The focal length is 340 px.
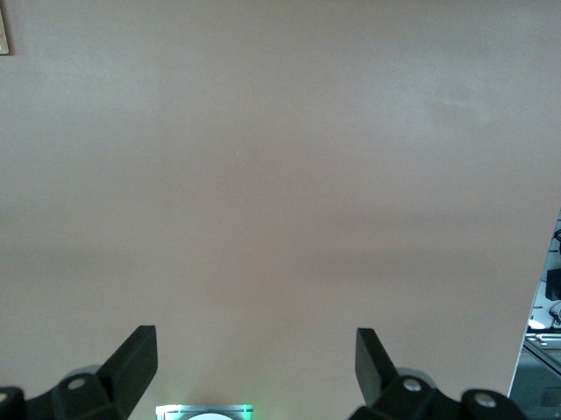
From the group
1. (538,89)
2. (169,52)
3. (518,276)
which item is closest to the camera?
(169,52)

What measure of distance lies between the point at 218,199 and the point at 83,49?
12.36 inches

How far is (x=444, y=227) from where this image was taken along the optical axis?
65.0cm

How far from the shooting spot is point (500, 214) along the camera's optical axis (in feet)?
2.147

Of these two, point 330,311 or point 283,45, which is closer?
point 283,45

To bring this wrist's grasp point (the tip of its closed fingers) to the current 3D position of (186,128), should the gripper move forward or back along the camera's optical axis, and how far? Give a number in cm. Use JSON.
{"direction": "forward", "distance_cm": 40.1}

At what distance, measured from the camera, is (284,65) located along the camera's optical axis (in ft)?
1.818

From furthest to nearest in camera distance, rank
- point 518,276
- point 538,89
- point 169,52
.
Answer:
1. point 518,276
2. point 538,89
3. point 169,52

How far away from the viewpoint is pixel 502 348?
733 mm

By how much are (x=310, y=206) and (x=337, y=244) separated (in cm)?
9.0

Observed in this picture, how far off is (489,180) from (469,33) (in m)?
0.263

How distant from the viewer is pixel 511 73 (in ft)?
1.936

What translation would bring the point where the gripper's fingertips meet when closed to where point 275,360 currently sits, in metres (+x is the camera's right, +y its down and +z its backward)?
(-0.004, 0.246, -0.526)

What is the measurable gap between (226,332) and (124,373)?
57.7 centimetres

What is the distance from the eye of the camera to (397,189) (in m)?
0.623

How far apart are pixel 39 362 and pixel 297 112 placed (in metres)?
0.677

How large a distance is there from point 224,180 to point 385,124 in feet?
0.974

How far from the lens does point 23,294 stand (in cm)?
60.9

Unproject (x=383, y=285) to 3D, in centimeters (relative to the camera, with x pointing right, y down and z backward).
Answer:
(19.9, 14.7, -66.9)

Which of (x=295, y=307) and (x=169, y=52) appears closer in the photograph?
(x=169, y=52)

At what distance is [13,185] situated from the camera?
1.846 feet

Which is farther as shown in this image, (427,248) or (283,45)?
(427,248)

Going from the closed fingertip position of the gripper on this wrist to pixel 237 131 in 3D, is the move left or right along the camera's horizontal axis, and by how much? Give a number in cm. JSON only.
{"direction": "left", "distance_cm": 6.5}

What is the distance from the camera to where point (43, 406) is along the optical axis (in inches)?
3.99

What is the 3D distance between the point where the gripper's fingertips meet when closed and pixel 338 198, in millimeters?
475

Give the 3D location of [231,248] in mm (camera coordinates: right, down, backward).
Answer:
(-93, 67, -623)

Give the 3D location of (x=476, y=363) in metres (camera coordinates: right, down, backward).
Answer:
(0.425, 0.335, -0.737)
